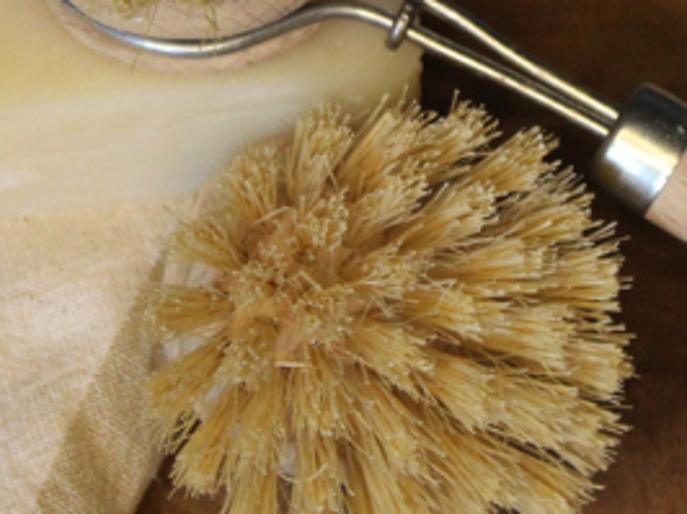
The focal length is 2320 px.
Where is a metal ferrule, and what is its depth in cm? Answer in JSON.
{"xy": [644, 148], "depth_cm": 26.2}
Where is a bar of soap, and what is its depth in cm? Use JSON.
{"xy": [45, 81], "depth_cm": 26.1}
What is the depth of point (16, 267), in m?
0.275
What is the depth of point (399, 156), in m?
0.255
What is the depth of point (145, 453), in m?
0.272
